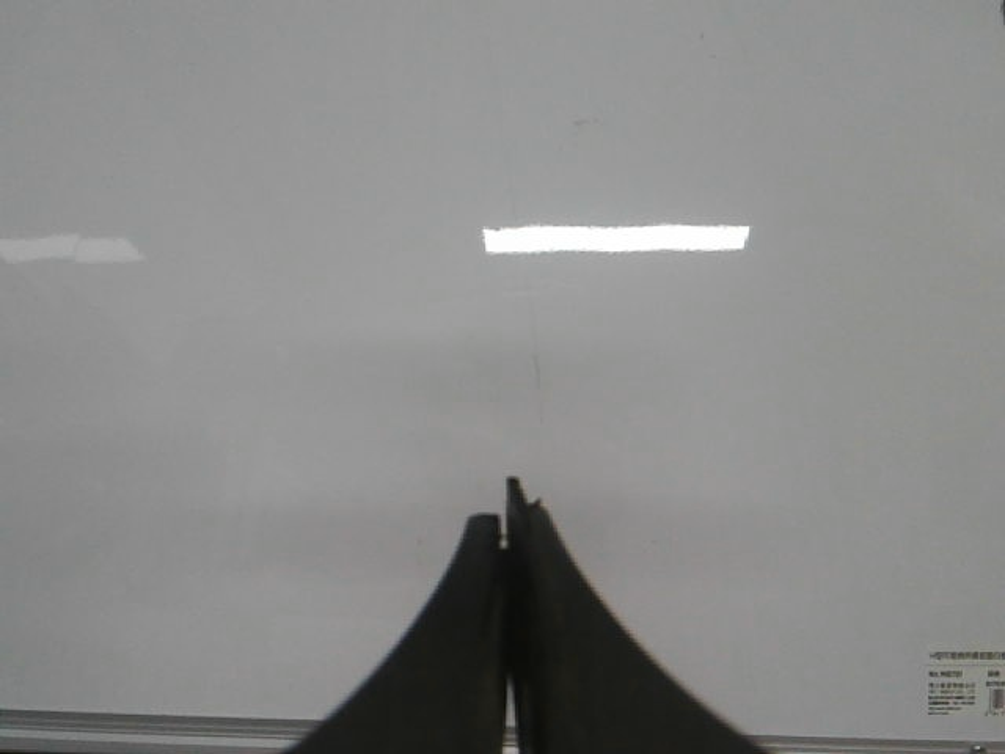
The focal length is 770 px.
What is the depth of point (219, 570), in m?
0.329
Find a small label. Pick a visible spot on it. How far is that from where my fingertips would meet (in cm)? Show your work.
Where the fingertips would meet: at (517, 571), depth ≈ 11.7 cm
Small label: at (961, 677), depth ≈ 30.6 cm
Forward = object depth - fingertip depth = 30.6 - 11.7 = 18.9 cm
Right of the fingertips ≈ 17.9 cm
Down from the fingertips ≈ 9.3 cm
Distance = √(forward² + right² + down²) = √(18.9² + 17.9² + 9.3²) = 27.6 cm
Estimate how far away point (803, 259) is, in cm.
29.5
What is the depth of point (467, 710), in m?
0.067
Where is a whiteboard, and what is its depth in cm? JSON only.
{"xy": [237, 442], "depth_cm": 32.3}
